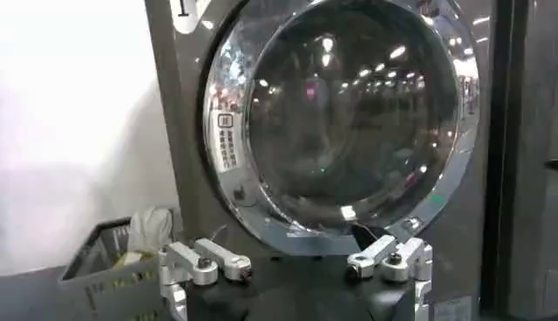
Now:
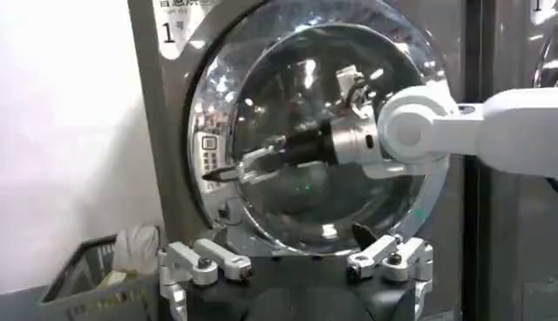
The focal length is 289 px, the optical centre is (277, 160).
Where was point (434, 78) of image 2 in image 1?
[459, 57]
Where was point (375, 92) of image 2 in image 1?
[395, 72]
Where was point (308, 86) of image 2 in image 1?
[325, 65]
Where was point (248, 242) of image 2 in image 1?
[264, 224]
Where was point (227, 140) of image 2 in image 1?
[242, 119]
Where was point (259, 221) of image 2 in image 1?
[276, 201]
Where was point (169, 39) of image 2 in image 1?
[183, 12]
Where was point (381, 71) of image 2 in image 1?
[403, 48]
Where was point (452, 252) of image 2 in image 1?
[472, 238]
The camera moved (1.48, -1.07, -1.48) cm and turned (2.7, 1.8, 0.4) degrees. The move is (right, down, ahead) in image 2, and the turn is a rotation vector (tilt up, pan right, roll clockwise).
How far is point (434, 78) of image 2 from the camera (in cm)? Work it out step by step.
In image 1: (459, 57)
Lens distortion: small
Without the rotation = (459, 57) rotated by (-2.7, -1.8, -0.4) degrees = (443, 73)
Disparity in x = 443 - 434 = 9 px, too small to triangulate
Depth by eye ~ 56.9 cm
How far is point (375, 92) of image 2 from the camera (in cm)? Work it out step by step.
In image 1: (395, 72)
Lens distortion: small
Without the rotation = (395, 72) rotated by (-2.7, -1.8, -0.4) degrees = (383, 87)
Disparity in x = 383 - 375 = 8 px, too small to triangulate
Depth by eye ~ 59.9 cm
